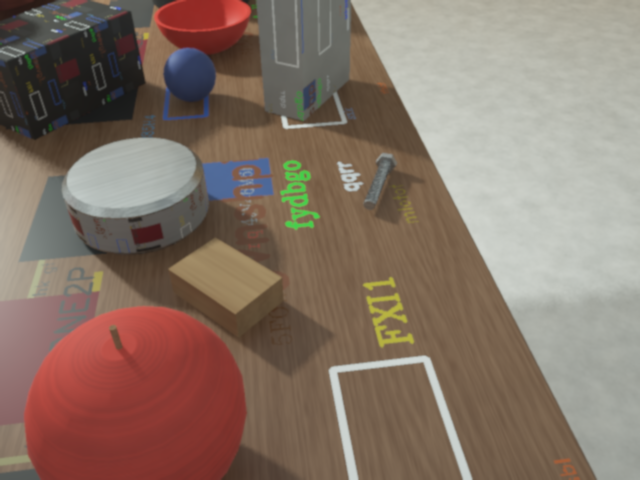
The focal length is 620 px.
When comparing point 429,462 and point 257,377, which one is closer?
point 429,462

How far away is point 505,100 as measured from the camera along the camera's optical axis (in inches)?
80.22

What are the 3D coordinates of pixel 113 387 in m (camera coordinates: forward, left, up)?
(0.207, 0.069, -0.049)

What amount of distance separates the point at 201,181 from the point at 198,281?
0.254 ft

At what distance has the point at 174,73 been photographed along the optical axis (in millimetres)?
492

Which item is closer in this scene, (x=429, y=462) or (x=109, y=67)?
(x=429, y=462)

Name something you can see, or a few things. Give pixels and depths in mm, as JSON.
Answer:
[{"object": "can", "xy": [136, 195], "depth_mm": 358}, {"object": "bolt", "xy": [379, 179], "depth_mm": 412}]

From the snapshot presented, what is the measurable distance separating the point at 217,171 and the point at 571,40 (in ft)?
7.711

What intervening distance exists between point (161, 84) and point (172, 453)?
0.409 metres

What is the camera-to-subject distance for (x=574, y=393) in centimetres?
115.0

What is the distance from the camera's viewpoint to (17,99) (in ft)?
1.492

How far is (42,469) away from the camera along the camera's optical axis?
0.696 feet

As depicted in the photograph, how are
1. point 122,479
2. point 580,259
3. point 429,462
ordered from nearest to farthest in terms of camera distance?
point 122,479 → point 429,462 → point 580,259

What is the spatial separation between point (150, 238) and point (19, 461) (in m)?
0.138

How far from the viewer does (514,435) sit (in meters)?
0.274

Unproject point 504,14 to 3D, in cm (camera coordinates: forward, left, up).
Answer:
(263.2, -78.5, 96.0)

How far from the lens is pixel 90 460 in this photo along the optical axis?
0.202 meters

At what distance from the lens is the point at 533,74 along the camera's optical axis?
2.184m
